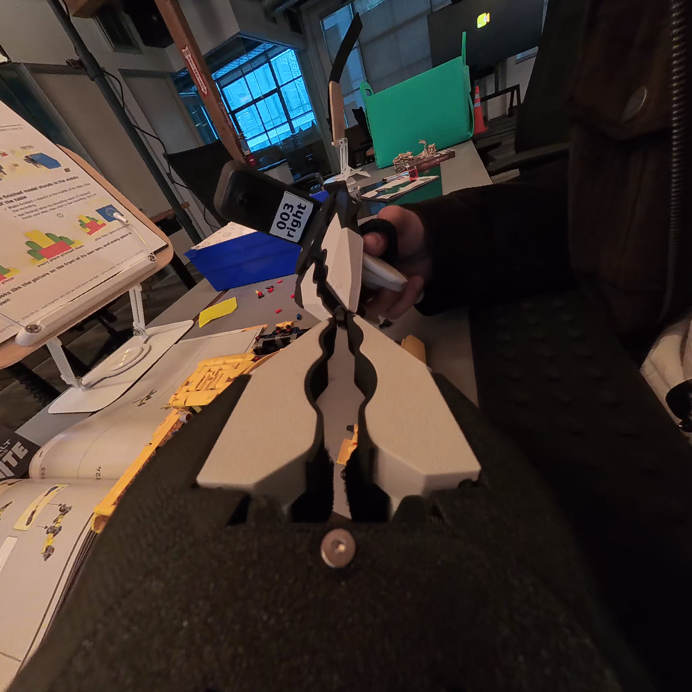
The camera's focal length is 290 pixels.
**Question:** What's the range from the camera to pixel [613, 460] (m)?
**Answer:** 0.154

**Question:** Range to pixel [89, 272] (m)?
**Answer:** 0.415

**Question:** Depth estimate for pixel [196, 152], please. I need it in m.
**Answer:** 1.329

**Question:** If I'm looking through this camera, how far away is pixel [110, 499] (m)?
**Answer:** 0.213

